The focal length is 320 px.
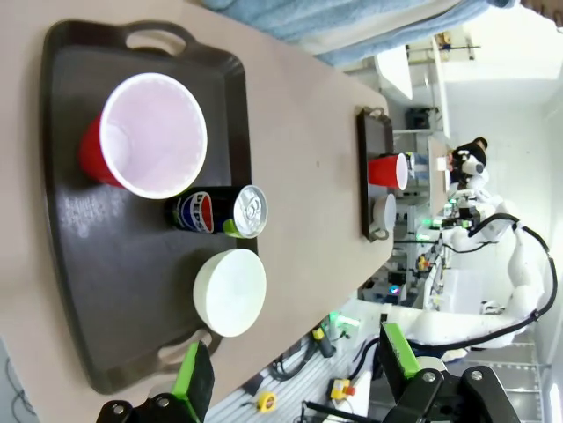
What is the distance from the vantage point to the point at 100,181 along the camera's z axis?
29.3 centimetres

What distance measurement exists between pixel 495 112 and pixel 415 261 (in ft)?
9.200

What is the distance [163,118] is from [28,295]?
219 mm

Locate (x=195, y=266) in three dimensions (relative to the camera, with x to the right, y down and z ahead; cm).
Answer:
(-10.7, 6.5, 42.3)

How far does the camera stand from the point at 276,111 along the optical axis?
55.0cm

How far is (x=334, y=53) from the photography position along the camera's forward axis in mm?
666

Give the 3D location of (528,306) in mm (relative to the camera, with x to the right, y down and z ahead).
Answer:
(826, 286, 778)

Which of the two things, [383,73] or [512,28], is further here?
[512,28]

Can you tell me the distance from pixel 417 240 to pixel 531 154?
9.077 feet

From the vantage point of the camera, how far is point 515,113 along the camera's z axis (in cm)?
370.4

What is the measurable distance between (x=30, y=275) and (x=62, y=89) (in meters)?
0.187

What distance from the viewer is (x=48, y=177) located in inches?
10.07

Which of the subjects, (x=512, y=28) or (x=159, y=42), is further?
(x=512, y=28)

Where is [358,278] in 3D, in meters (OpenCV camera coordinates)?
(0.244, 0.176, 0.896)

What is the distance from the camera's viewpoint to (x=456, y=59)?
13.106 feet

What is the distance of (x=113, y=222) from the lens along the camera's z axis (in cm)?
32.2

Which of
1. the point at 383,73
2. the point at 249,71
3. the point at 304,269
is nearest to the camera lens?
the point at 249,71

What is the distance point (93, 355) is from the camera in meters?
0.300

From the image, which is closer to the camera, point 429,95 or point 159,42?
point 159,42

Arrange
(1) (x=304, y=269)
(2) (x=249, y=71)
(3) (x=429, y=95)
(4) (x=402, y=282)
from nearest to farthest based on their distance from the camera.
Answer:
(2) (x=249, y=71)
(1) (x=304, y=269)
(4) (x=402, y=282)
(3) (x=429, y=95)

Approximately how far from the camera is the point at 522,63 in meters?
3.308

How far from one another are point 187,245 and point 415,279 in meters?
3.570

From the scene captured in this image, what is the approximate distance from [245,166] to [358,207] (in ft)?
1.673
